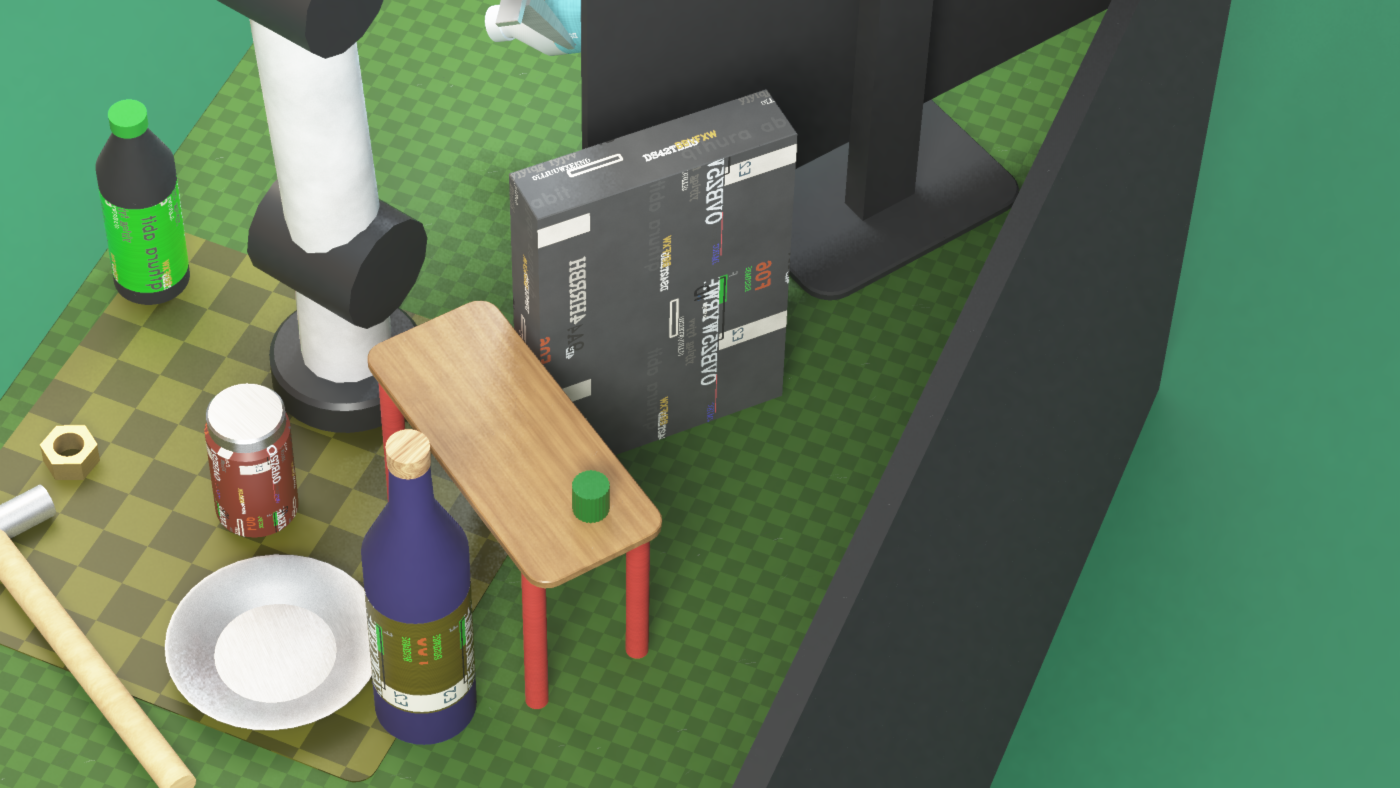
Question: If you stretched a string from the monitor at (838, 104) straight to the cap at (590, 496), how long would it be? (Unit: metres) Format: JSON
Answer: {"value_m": 0.51}

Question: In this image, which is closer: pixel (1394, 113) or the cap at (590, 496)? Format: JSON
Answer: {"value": "cap at (590, 496)"}

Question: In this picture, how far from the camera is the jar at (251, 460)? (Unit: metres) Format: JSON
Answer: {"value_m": 2.61}

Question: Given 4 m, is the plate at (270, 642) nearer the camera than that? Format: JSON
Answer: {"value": true}

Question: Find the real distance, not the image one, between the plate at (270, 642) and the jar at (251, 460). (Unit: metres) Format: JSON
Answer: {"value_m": 0.14}

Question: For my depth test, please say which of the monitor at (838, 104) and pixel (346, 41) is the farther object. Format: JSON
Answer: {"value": "monitor at (838, 104)"}

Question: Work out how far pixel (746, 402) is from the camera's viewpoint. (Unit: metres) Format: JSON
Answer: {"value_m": 2.78}

